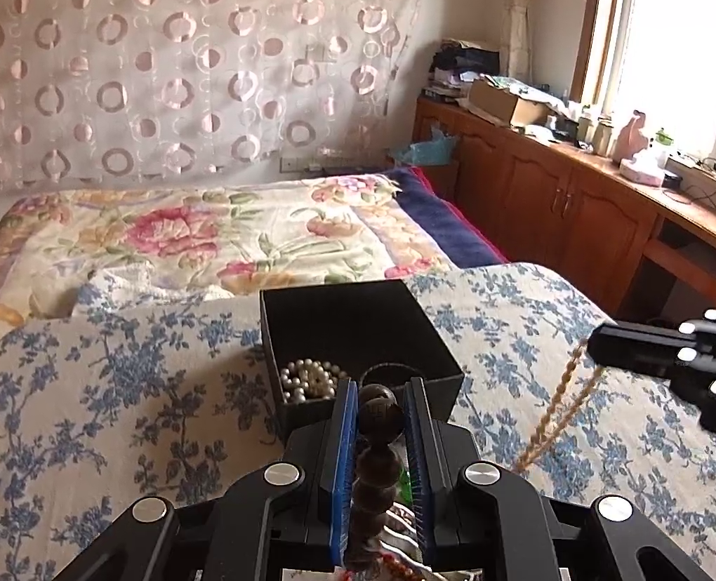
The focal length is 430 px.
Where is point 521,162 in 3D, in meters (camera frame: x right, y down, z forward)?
(0.675, -0.533, 1.652)

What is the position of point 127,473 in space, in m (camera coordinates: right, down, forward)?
(-0.162, 0.128, 0.251)

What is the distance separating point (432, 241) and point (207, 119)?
1.33 m

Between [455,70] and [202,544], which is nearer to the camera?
[202,544]

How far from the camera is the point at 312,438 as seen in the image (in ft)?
0.32

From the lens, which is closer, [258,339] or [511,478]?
[511,478]

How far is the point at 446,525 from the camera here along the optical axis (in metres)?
0.07

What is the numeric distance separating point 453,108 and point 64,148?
1937mm

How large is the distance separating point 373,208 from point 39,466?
125.2cm

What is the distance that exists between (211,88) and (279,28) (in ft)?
1.41

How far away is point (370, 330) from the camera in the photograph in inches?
15.67

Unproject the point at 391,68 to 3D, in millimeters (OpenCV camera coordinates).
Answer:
(164, -1165, 2054)

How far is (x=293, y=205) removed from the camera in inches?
52.62

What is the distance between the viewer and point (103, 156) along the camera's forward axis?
5.727ft

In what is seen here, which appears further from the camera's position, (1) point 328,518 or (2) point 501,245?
(2) point 501,245

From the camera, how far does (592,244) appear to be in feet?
4.58

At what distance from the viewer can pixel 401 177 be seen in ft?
5.18

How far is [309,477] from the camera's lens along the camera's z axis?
0.270ft

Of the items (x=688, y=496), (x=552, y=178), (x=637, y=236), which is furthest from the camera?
(x=552, y=178)

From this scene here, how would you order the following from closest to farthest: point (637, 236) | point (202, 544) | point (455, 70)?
point (202, 544)
point (637, 236)
point (455, 70)

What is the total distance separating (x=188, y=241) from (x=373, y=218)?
0.56 meters

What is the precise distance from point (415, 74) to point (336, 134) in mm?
558

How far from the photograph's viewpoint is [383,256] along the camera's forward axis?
44.13 inches
